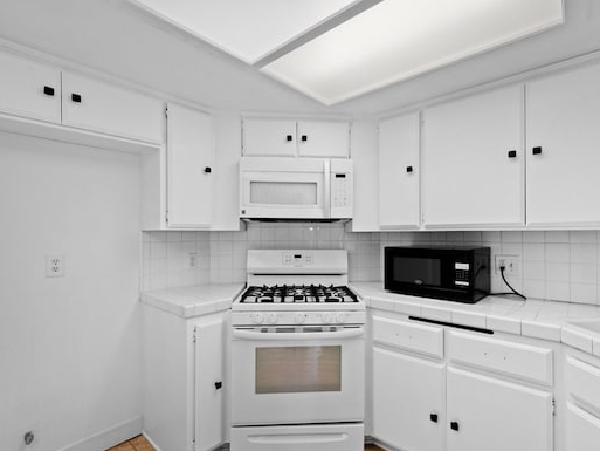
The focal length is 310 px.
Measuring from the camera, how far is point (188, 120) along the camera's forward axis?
7.03ft

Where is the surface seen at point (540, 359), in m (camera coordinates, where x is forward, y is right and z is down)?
(1.33, 1.08, 0.60)

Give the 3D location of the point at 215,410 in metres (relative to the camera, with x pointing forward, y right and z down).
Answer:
(1.85, -0.49, 1.08)

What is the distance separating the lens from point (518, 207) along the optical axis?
1660mm

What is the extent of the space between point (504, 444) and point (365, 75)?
207 cm

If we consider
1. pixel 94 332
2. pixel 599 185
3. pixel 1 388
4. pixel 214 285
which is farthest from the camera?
pixel 214 285

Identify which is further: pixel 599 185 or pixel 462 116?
pixel 462 116

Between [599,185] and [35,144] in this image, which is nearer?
[599,185]

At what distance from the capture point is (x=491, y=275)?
200 centimetres

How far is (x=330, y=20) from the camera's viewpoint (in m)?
1.26

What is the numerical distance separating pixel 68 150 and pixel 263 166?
115cm

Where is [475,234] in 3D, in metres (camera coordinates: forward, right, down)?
(2.12, 1.23, 0.07)

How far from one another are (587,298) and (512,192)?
2.42 feet

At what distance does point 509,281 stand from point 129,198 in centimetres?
257

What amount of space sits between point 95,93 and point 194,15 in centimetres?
78

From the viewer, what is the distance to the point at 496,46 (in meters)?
1.40

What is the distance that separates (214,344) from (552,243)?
211 centimetres

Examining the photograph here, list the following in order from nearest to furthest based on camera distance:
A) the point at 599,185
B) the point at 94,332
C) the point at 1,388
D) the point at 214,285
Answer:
the point at 599,185
the point at 1,388
the point at 94,332
the point at 214,285

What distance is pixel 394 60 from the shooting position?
5.57 feet

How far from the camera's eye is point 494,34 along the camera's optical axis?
141 centimetres

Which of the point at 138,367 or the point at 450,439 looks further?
the point at 138,367

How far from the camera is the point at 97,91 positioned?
1765mm

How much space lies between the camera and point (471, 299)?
170cm
